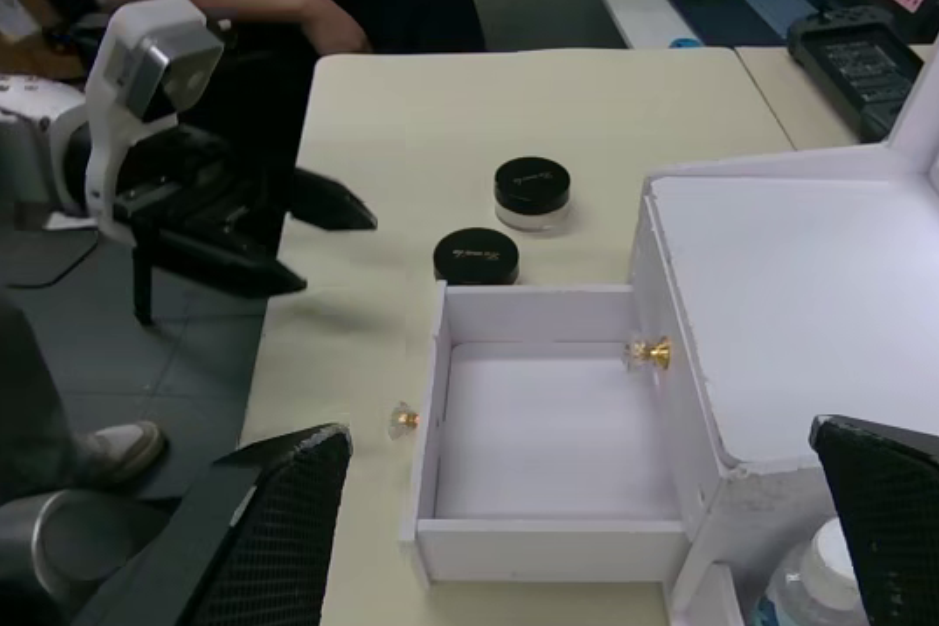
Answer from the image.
teleop here, will the black jar lid @ 530,184 fit between the pads at 11 centimetres open?
(a) No
(b) Yes
=> b
How far does the camera sit from the black jar lid @ 530,184?
(a) 45.9 centimetres
(b) 10.4 centimetres
(c) 21.8 centimetres
=> a
